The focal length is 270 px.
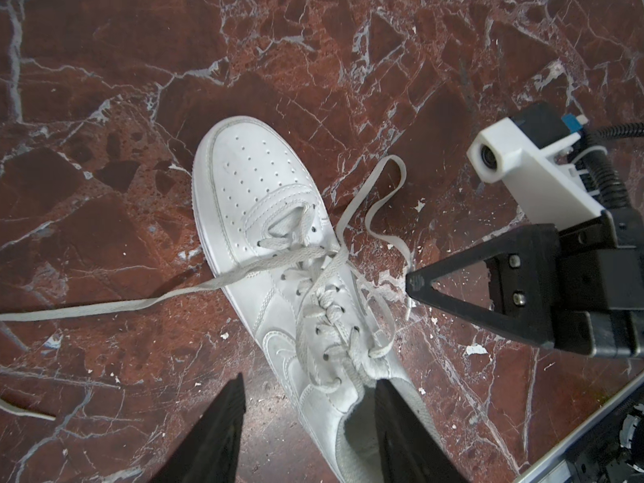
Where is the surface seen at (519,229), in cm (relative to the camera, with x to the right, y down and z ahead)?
(11.8, -0.7, 16.9)

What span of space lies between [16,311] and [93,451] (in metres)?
0.12

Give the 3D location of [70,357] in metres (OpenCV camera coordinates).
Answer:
(-0.192, 0.083, 0.197)

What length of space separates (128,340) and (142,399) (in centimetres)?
4.7

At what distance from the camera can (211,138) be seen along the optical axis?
0.18 meters

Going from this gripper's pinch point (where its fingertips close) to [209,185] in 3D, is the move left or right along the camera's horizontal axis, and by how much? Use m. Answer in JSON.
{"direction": "left", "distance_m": 0.073}

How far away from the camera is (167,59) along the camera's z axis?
0.21 m

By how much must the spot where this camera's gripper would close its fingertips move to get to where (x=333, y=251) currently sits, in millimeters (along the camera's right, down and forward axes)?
(12, -44, 78)

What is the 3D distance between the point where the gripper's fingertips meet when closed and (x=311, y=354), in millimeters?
68

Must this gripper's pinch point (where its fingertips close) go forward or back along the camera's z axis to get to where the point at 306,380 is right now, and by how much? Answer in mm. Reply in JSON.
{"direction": "forward", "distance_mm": 70}

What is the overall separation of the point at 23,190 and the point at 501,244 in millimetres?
332

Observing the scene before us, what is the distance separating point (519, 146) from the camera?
183 millimetres

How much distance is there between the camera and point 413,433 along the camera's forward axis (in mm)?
69

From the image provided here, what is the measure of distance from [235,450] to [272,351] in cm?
9.9

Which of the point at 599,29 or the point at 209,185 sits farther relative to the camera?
the point at 599,29

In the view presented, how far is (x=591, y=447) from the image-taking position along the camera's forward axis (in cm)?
33.3

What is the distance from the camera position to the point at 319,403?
15.7 cm

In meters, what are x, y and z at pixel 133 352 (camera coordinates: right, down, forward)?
(-0.151, 0.083, 0.209)

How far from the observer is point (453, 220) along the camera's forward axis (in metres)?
0.29

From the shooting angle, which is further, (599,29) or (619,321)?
(599,29)

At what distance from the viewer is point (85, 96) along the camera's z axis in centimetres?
19.9

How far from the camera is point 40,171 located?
7.53 inches

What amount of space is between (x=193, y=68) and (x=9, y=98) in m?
0.13

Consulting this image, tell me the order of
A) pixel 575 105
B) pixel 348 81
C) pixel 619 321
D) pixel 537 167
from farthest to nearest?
pixel 575 105 > pixel 348 81 > pixel 537 167 > pixel 619 321

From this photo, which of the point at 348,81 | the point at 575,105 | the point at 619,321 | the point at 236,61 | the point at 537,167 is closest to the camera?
the point at 619,321

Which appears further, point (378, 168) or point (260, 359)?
point (378, 168)

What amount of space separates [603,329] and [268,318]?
17.6 cm
